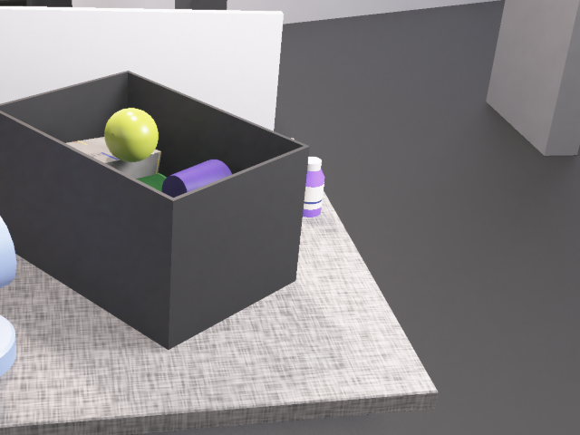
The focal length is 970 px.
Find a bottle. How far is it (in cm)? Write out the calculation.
Pixel: (314, 188)
Opposite edges: (311, 216), (317, 158)
Span in the image = sqrt((317 - 311)^2 + (216 - 158)^2) = 58 px
True span: about 10.1 cm
Depth = focal length * true span / span in the image = 970 * 10.1 / 58 = 168.9 cm
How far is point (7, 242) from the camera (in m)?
1.146
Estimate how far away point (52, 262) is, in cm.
139.7
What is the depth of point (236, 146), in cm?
144.2
